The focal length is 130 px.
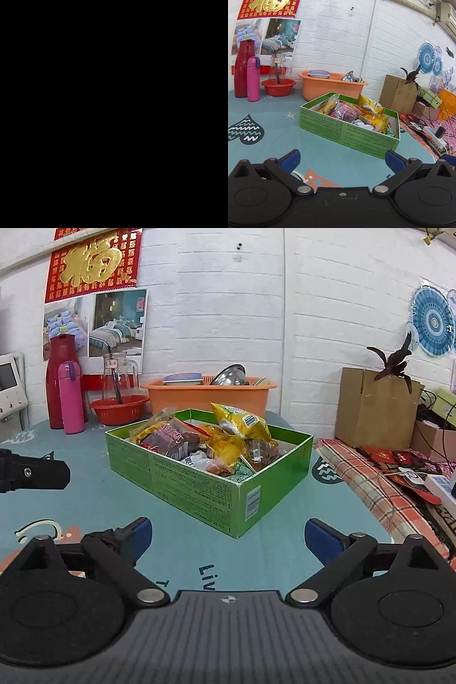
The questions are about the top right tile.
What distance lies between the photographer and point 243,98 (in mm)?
496

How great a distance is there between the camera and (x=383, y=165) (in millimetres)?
289

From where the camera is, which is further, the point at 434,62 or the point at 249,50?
the point at 434,62

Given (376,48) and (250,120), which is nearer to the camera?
(250,120)

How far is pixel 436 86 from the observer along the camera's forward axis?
3.796 ft

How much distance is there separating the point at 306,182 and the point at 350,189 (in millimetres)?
191

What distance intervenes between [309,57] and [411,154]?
690mm

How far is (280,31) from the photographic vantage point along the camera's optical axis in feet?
1.765

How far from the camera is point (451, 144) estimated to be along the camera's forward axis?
2.031 feet

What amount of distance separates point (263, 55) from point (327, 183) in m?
0.694

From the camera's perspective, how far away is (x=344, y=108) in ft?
1.122

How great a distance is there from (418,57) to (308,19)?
3.028ft

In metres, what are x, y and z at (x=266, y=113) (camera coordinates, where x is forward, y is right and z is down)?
(0.414, -0.270, -0.004)

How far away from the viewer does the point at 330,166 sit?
0.265 meters

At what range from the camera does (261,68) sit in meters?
0.589

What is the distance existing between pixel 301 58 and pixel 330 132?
53.5 centimetres

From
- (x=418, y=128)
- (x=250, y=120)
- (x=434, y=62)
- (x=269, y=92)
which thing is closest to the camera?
(x=250, y=120)

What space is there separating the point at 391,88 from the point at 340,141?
2.215 feet

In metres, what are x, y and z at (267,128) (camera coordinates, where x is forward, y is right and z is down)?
(0.336, -0.220, 0.041)

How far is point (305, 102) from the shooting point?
56.7 centimetres

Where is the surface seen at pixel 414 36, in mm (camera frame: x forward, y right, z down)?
(824, 597, -655)

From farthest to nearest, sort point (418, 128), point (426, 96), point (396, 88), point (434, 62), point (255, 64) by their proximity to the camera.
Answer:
point (434, 62)
point (426, 96)
point (396, 88)
point (418, 128)
point (255, 64)

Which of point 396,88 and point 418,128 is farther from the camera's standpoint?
point 396,88
